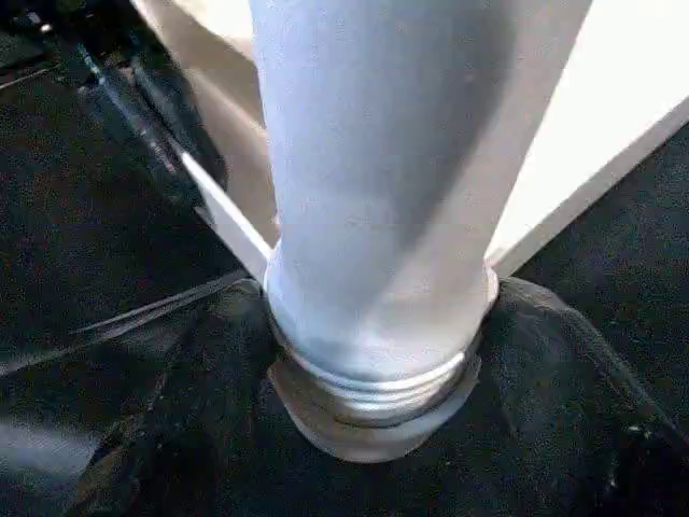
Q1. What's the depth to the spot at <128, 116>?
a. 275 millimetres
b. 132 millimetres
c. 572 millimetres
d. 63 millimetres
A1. b. 132 millimetres

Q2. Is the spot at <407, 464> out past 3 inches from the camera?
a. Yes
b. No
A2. a. Yes

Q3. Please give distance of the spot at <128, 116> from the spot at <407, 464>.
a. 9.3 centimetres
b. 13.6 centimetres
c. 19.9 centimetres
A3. b. 13.6 centimetres

